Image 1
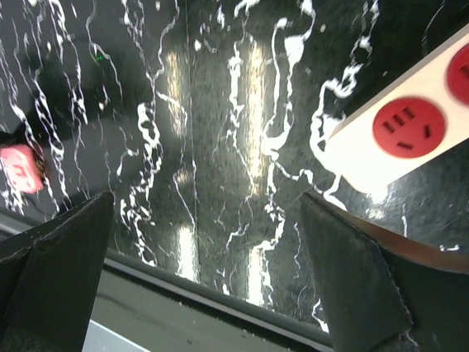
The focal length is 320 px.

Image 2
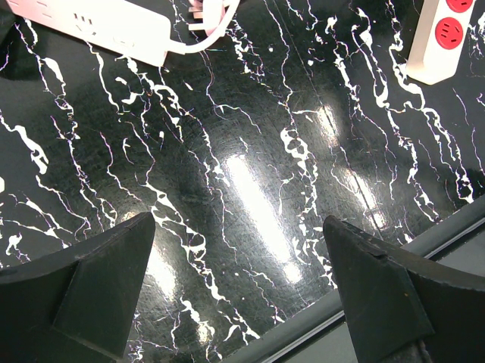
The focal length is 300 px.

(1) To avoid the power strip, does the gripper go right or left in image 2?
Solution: left
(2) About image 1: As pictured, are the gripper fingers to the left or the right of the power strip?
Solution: left
